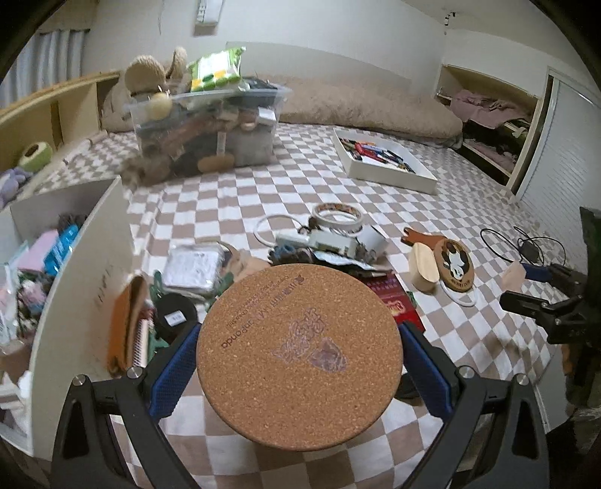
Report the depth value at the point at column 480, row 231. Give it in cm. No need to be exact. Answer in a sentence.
The camera sees the point at column 480, row 231 at a depth of 47 centimeters.
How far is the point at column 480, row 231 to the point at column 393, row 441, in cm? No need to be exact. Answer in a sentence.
The point at column 480, row 231 and the point at column 393, row 441 sit about 56 centimeters from each other.
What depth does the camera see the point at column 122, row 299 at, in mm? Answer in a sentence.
In camera coordinates, the point at column 122, row 299 has a depth of 181 millimeters.
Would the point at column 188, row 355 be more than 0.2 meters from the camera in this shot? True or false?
false
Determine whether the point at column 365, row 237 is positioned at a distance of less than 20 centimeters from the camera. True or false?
false
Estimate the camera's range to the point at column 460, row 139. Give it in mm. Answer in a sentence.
The z-distance from the camera to the point at column 460, row 139 is 1024 millimeters.
